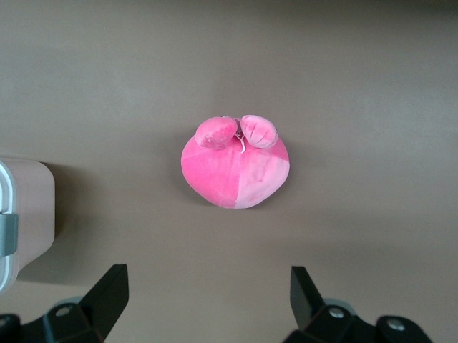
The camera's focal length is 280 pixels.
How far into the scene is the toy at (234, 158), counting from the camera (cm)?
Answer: 40.3
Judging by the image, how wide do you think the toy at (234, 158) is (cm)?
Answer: 17.9
